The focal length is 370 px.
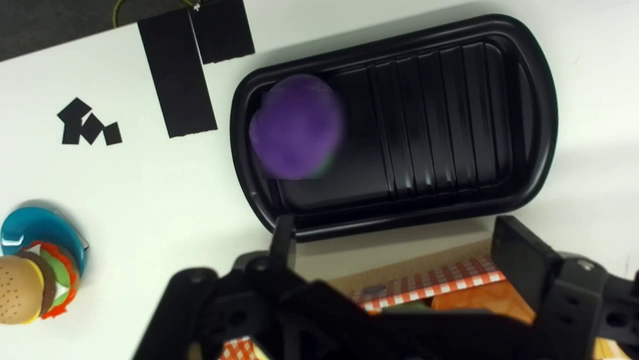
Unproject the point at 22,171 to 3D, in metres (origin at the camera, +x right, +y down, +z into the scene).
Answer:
(-0.311, -0.010, 0.383)

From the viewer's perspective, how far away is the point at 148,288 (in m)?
0.397

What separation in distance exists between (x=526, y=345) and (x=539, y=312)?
0.016 meters

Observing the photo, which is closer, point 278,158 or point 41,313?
point 278,158

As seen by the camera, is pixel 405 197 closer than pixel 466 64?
No

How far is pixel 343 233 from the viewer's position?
0.321 metres

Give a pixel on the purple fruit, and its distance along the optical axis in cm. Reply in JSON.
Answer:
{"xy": [298, 130], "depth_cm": 26.2}

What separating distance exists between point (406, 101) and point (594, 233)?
20.3 cm

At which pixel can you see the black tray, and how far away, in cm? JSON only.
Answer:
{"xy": [439, 125], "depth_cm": 31.1}

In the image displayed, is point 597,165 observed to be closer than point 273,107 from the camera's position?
No

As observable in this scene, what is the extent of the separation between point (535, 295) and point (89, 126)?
1.291ft

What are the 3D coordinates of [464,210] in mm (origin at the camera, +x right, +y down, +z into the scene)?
(118, 24, 303)

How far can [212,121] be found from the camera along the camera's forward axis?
1.124ft

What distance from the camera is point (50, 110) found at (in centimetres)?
36.3

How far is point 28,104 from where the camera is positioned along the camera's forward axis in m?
0.365

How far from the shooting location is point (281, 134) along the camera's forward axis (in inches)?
10.41

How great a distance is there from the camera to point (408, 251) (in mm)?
345

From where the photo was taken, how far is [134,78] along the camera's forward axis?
34.4cm

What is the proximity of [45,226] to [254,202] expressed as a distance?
0.781 feet
